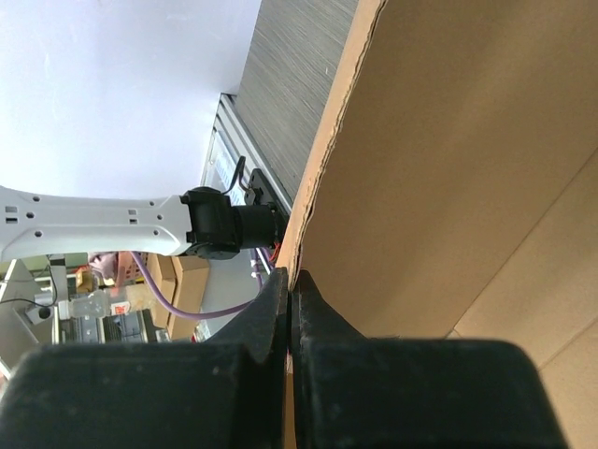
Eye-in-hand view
Quick one: depth of the spot at 449,239? Reply in plain English. -> Estimated at 23.1 cm.
Measure how far the spot at 93,66 and the spot at 106,108 are from each other. Reply in plain English. -> approx 7.4 cm
How much extra depth does the spot at 106,108 have over the spot at 25,242? Reply in plain English. -> Close to 30.9 cm.
Guess how far the spot at 93,66 is from the lens. Reply in plain English. -> About 57.9 cm from the camera.
How far are the spot at 25,242 and the spot at 306,285 from each other? Reply in plain English. -> Estimated: 32.2 cm.
